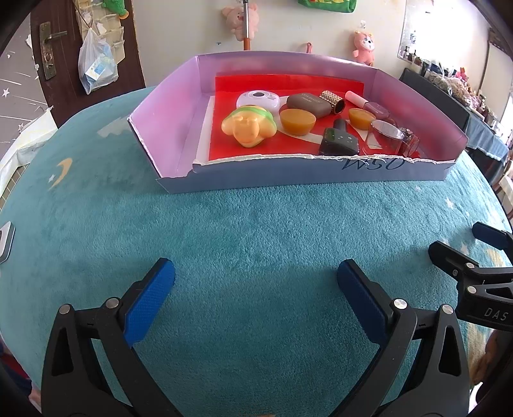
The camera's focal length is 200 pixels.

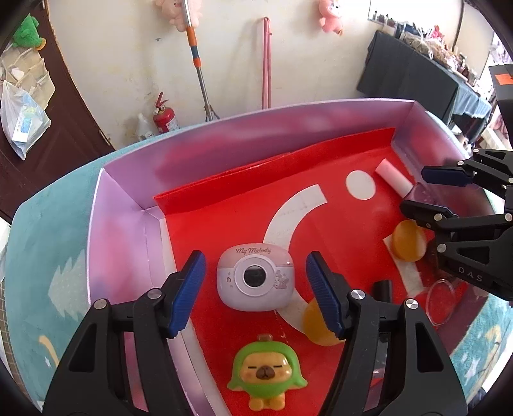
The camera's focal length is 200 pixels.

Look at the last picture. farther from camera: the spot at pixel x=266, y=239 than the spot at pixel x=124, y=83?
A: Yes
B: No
B

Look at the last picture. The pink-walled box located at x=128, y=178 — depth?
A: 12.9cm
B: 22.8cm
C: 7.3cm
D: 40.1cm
A

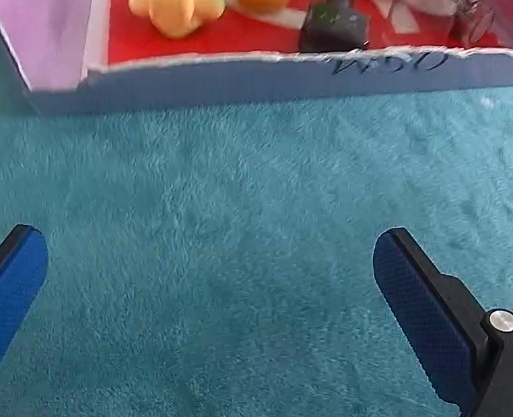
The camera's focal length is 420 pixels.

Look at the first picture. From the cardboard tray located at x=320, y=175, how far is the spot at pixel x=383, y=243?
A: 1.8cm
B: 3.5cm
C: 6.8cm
C

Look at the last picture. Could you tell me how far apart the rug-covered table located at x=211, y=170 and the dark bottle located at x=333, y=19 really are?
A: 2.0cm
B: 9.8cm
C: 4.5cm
B

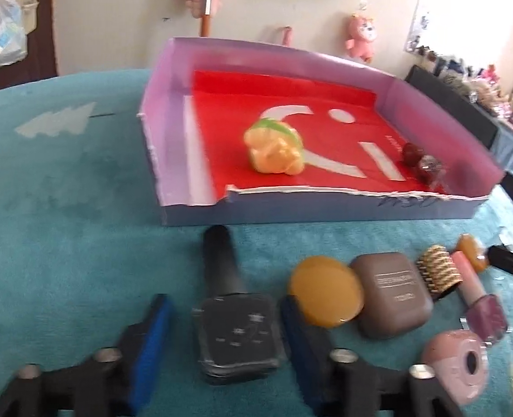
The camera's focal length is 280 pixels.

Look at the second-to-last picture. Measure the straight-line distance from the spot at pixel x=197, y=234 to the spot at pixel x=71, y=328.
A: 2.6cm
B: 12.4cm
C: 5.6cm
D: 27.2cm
C

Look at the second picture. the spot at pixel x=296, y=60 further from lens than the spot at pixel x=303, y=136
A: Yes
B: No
A

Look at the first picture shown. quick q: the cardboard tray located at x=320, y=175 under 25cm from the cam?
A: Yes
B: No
A

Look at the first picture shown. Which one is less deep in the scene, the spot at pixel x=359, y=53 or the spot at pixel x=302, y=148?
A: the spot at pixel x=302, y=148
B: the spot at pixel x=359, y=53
A

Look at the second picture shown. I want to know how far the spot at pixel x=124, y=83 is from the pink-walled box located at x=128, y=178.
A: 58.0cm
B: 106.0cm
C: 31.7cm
B

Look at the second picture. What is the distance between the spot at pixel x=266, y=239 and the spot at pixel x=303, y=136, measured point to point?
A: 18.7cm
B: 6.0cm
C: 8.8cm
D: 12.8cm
C

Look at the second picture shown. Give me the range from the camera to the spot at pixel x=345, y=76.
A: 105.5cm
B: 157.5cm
A

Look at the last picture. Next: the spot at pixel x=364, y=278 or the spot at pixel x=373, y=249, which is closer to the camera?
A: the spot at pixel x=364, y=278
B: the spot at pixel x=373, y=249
A

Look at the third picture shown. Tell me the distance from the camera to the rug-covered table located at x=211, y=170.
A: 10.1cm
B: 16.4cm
B

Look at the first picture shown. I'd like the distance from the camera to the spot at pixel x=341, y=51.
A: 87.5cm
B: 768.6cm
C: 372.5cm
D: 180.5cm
A

